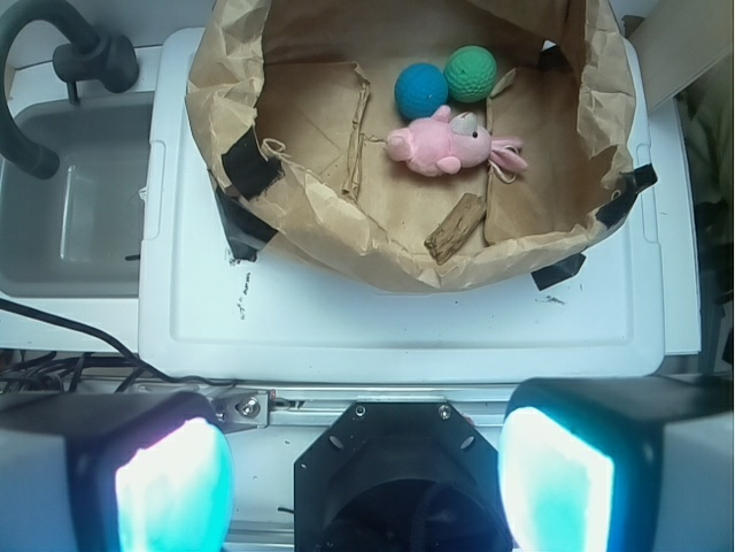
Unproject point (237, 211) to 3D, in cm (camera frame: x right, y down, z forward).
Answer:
(-6.1, -3.8, 20.3)

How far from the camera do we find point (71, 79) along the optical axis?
0.990ft

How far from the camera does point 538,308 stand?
0.932 ft

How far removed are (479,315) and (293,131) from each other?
20.4cm

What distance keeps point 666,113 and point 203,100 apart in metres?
0.365

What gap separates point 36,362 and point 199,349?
0.150 m

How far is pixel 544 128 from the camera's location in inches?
11.61

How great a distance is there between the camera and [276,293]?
0.956ft

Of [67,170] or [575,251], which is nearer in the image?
[575,251]

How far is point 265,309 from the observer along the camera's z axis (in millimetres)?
291

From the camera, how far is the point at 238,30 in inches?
7.72

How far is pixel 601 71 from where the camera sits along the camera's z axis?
194 millimetres

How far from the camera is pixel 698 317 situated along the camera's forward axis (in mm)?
282

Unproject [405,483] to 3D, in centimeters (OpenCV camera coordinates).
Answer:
(3.2, 11.5, 21.2)

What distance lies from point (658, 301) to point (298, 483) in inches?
12.10

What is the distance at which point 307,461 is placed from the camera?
0.263 meters

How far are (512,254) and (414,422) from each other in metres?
0.149

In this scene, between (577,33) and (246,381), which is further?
(246,381)

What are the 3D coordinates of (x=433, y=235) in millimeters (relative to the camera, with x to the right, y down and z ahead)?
(63, -35, 285)

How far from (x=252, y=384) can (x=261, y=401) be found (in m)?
0.016

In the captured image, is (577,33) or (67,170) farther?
(67,170)
